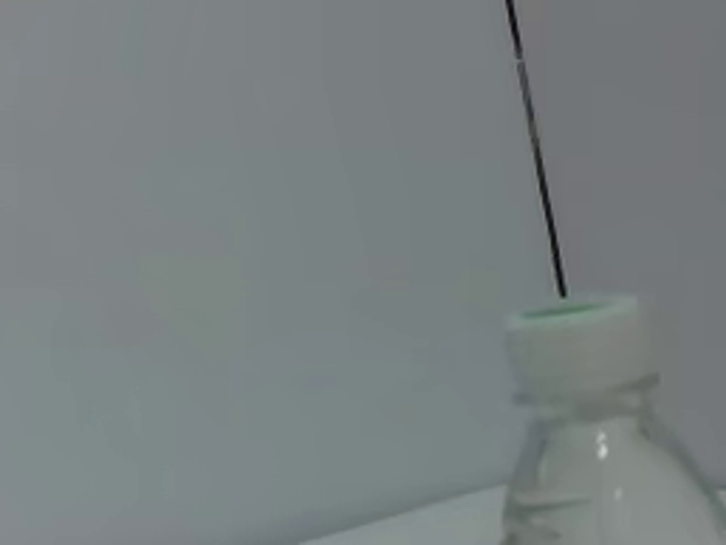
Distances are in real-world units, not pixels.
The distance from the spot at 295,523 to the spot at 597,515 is 22.1 inches.
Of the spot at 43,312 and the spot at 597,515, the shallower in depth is the spot at 597,515.
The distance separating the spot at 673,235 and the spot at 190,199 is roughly 9.9 inches.
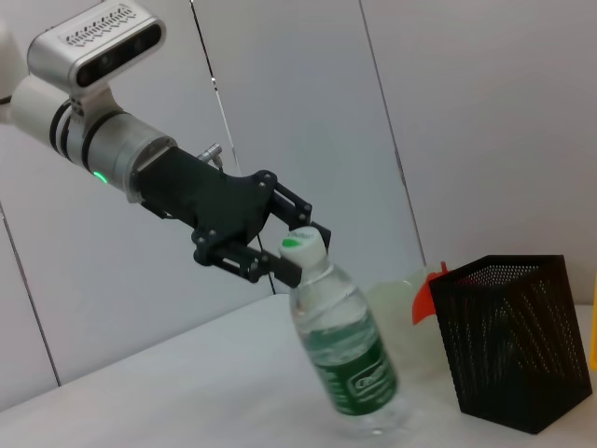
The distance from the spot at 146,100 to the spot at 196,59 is 5.0 inches.
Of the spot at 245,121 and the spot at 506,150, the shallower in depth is the spot at 506,150.
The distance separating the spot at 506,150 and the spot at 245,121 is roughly 20.2 inches.
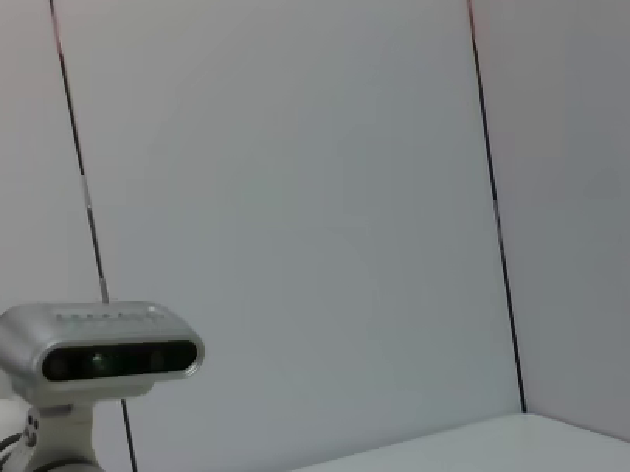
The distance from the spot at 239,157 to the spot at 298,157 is 2.3 inches.
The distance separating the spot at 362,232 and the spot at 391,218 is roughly 1.4 inches.
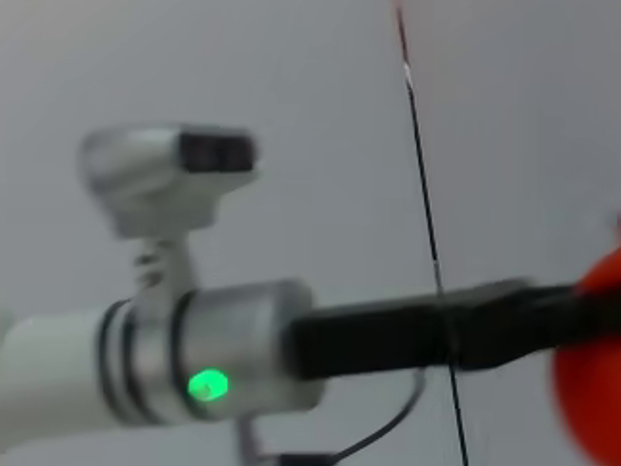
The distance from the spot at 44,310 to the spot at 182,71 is 8.5 inches.
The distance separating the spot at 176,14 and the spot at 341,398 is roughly 13.2 inches.
